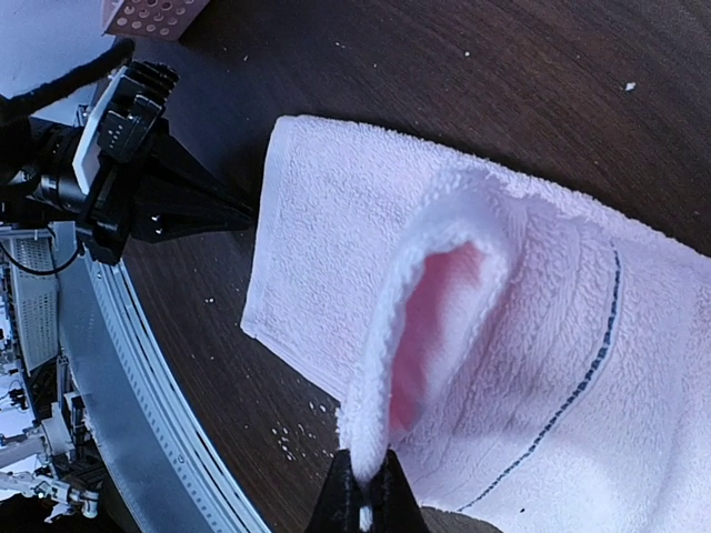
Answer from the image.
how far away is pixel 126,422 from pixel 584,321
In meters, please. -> Roughly 0.597 meters in a straight line.
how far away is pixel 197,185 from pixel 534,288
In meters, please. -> Roughly 0.194 meters in a straight line.
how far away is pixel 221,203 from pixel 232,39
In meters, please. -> Roughly 0.148 meters in a straight line.
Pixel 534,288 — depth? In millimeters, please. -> Looks like 141 millimeters.
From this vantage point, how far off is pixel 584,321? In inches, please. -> 5.1 inches from the camera.
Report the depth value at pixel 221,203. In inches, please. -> 8.8 inches.
